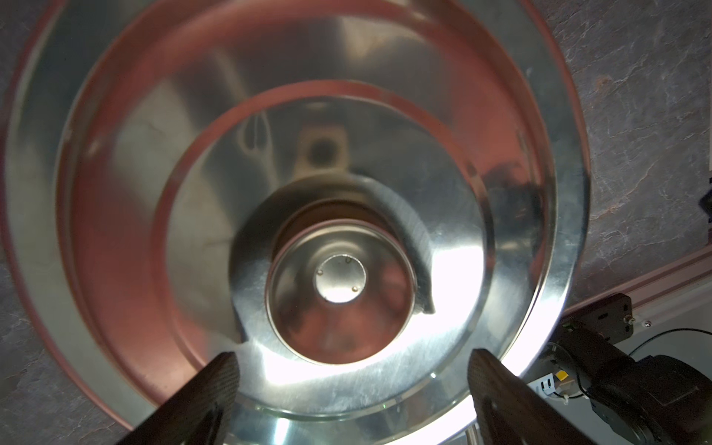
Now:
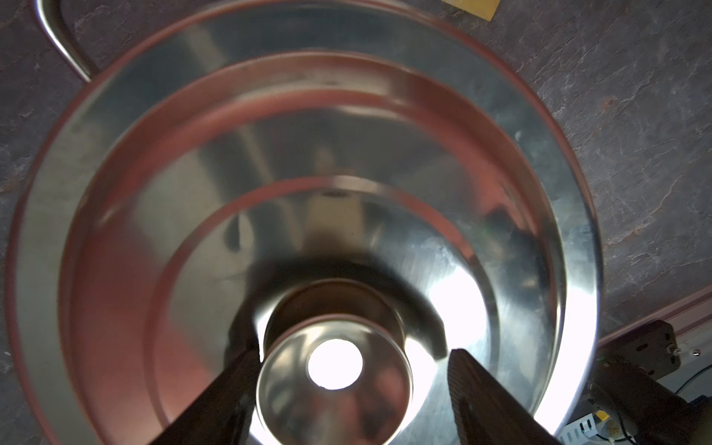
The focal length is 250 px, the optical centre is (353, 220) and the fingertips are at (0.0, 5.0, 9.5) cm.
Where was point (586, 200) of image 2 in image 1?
[583, 151]
